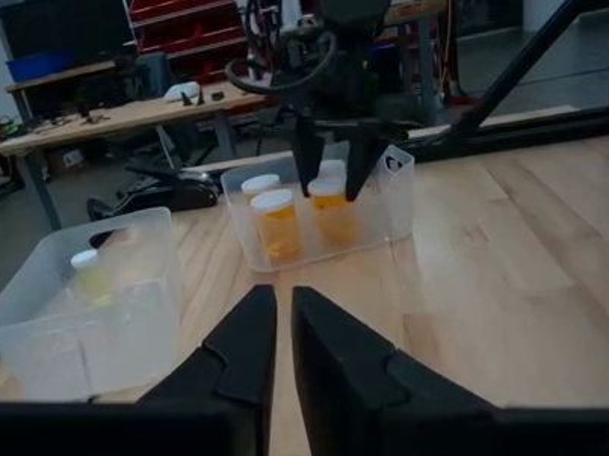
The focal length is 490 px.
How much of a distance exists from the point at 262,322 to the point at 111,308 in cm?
31.0

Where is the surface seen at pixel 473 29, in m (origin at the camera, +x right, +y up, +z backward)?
(1.718, 2.045, -5.238)

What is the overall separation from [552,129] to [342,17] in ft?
1.461

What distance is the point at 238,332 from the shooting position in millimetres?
79

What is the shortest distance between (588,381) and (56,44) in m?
5.184

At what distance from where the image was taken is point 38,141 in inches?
89.17

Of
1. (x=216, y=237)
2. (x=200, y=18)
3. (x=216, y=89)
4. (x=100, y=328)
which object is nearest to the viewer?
(x=100, y=328)

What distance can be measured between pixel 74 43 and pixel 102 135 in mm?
2786

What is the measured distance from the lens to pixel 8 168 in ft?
13.881

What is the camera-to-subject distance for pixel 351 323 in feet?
0.282

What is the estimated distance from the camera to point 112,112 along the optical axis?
263.4cm

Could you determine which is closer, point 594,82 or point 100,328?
point 100,328

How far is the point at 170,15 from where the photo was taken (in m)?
3.497

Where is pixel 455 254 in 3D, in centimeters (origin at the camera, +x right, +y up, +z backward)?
(14.6, -2.6, -50.0)

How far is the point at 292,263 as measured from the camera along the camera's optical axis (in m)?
0.528

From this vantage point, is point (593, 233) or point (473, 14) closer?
point (593, 233)

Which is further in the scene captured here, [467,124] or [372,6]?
[467,124]

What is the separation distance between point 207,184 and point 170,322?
396 millimetres

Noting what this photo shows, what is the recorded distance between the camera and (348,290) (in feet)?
1.541

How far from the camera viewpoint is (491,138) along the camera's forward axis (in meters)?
0.744

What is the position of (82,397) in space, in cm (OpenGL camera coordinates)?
(-18.4, -14.1, -38.4)

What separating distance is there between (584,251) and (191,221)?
47.6 cm

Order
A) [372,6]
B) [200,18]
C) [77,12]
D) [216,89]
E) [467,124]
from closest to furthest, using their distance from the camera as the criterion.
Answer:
[372,6], [467,124], [216,89], [200,18], [77,12]
